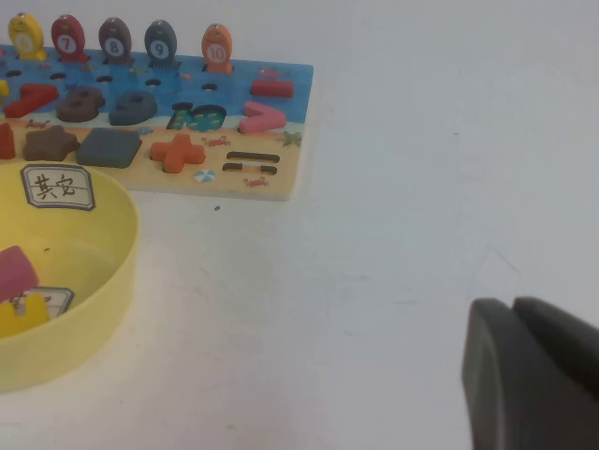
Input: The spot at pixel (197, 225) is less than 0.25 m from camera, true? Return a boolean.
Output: False
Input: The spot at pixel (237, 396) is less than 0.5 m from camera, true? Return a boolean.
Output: True
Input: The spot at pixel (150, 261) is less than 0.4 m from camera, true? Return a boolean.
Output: True
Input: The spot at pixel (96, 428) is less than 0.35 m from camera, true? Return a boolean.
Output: True
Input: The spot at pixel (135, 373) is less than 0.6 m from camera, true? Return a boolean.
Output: True
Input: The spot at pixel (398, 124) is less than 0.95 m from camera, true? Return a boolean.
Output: True
